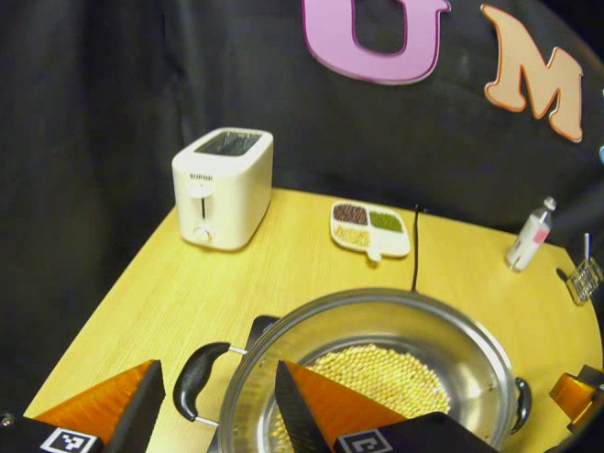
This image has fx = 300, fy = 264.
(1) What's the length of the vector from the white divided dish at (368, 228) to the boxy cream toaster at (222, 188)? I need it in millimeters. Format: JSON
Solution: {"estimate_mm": 314}
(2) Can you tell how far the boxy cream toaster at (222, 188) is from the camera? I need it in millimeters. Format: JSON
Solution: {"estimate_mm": 390}
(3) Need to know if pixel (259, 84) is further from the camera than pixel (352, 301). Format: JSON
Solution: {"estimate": true}
